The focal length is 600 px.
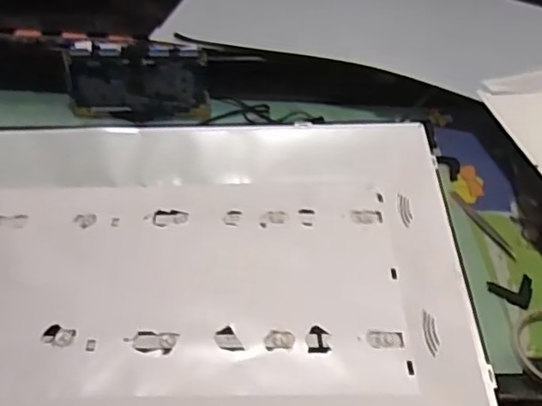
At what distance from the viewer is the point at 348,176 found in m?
0.746

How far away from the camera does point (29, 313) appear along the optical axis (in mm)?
617

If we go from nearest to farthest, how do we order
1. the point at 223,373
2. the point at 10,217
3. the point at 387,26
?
the point at 223,373, the point at 10,217, the point at 387,26

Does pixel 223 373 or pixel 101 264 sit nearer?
pixel 223 373

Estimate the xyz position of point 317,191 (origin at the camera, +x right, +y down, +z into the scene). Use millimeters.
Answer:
(57, -14, 734)

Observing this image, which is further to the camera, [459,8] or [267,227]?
[459,8]

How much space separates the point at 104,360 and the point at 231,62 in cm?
48.0

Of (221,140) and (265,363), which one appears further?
(221,140)

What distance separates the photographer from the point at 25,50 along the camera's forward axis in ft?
2.910

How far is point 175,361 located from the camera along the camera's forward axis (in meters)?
0.593

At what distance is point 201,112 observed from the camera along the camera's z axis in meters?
0.874

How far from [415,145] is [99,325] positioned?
1.383 feet

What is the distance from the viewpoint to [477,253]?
2.359 feet

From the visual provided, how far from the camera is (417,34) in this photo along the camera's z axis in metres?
0.868

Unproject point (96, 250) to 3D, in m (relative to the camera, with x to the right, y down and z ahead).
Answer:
(-0.197, 0.054, 0.673)

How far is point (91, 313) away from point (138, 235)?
0.110 m

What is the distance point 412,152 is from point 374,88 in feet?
0.848

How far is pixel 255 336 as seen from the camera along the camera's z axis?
23.86 inches

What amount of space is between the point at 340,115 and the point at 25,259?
483mm

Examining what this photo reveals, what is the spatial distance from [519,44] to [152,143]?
0.573 m

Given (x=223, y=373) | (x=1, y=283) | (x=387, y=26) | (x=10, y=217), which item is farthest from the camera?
(x=387, y=26)

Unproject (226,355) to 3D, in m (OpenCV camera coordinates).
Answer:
(-0.044, 0.151, 0.594)

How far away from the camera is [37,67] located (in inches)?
35.76
